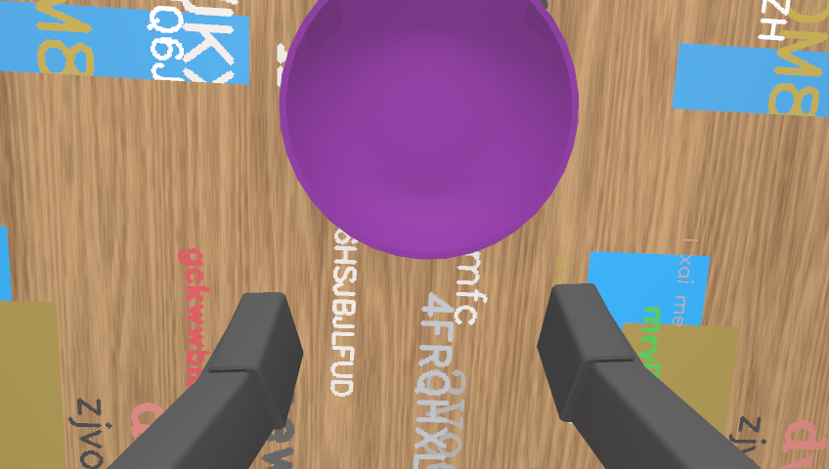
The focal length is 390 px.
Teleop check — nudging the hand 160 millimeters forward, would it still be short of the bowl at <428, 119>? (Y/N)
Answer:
N
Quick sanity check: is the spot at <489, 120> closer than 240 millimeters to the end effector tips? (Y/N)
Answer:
Y
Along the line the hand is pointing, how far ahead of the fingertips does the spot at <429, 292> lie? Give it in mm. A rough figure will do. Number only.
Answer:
74
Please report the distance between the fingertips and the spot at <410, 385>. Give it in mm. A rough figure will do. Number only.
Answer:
118
